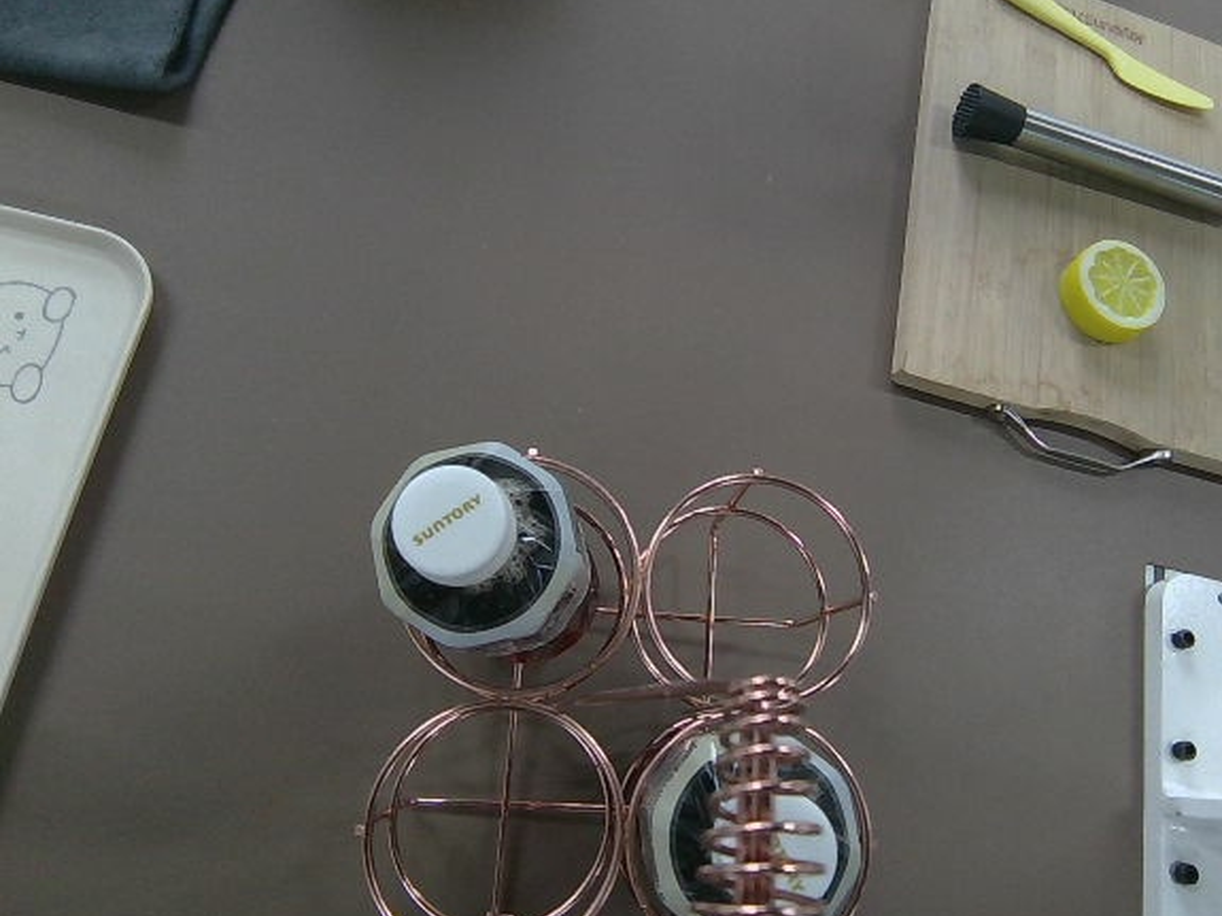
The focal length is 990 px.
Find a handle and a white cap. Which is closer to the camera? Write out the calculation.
Handle: pixel (1008, 415), depth ~ 56.6 cm
White cap: pixel (455, 528), depth ~ 29.2 cm
Comparison: 29.2 < 56.6
Answer: white cap
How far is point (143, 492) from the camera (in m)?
0.450
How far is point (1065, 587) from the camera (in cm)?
54.8
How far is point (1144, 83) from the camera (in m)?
0.662
